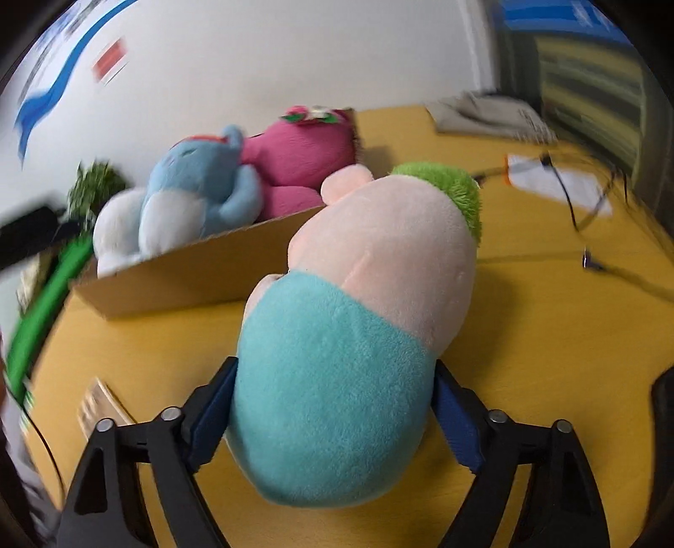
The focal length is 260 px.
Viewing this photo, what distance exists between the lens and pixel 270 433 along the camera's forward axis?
0.259ft

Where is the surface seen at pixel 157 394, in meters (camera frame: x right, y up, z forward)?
(-0.175, -0.102, 0.198)

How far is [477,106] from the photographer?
429 mm

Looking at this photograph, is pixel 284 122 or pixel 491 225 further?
pixel 284 122

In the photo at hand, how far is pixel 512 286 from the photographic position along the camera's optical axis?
0.618 feet

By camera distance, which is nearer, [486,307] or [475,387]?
[475,387]

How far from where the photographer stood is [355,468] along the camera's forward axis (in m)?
0.074

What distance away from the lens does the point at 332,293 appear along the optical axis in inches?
3.70

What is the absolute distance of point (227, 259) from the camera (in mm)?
204

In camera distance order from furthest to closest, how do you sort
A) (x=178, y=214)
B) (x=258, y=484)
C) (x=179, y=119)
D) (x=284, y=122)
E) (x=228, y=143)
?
(x=179, y=119), (x=284, y=122), (x=228, y=143), (x=178, y=214), (x=258, y=484)

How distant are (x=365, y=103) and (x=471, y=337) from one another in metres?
0.880

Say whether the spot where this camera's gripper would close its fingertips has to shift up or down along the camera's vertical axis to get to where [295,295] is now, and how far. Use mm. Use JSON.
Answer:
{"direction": "up", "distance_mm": 35}

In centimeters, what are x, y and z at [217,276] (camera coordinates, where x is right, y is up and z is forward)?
(-10.7, 1.4, 22.1)

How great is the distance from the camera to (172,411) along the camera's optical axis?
2.69 inches

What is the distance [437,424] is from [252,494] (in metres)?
0.132

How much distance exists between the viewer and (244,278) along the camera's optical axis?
222 mm

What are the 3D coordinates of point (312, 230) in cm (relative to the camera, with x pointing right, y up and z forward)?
(-0.9, 2.7, 11.0)

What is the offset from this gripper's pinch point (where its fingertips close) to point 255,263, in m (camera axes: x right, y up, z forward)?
(-0.066, 0.060, 0.077)

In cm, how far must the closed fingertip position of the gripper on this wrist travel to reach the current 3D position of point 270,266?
11.1

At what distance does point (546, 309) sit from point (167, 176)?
0.388m

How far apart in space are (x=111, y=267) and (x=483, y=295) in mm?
441

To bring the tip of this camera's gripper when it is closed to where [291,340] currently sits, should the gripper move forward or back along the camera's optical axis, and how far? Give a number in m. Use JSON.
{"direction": "back", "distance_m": 0.041}

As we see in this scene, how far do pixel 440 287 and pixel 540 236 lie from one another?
0.732ft

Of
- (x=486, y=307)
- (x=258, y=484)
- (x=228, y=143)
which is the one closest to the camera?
(x=258, y=484)

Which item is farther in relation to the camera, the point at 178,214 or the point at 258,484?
the point at 178,214

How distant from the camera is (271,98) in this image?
71.9cm

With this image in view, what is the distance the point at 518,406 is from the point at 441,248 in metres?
0.125
